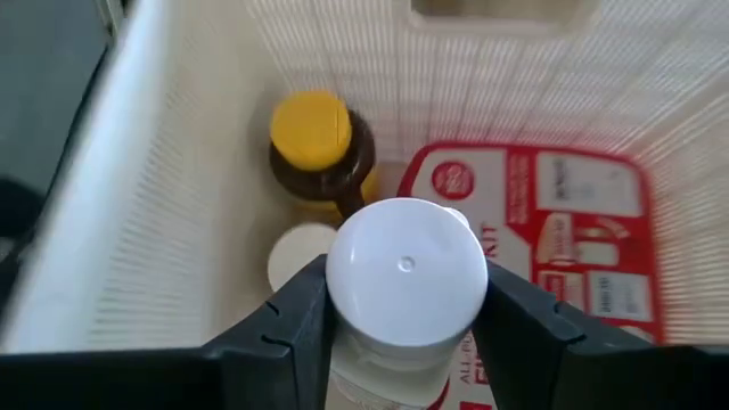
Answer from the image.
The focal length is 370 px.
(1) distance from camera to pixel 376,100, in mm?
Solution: Roughly 260 millimeters.
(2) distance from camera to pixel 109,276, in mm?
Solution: Roughly 138 millimeters.
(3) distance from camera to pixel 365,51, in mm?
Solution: Roughly 219 millimeters.
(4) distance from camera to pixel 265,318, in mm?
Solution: Roughly 68 millimeters.
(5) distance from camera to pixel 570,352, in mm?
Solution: Roughly 58 millimeters.
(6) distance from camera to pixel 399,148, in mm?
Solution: Roughly 313 millimeters.
